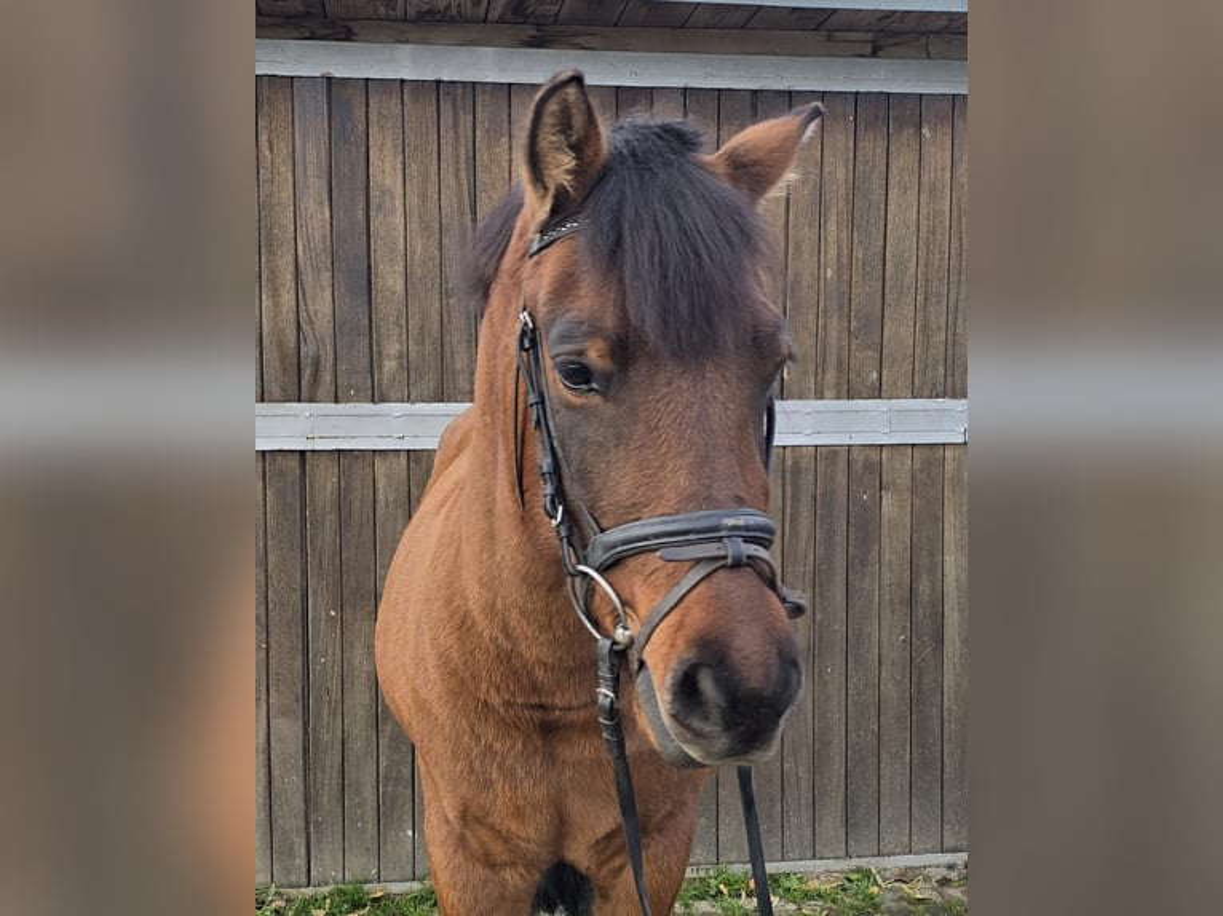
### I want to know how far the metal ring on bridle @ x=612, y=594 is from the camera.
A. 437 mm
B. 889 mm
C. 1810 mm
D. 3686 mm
B

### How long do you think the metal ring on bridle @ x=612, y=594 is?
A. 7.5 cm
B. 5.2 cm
A

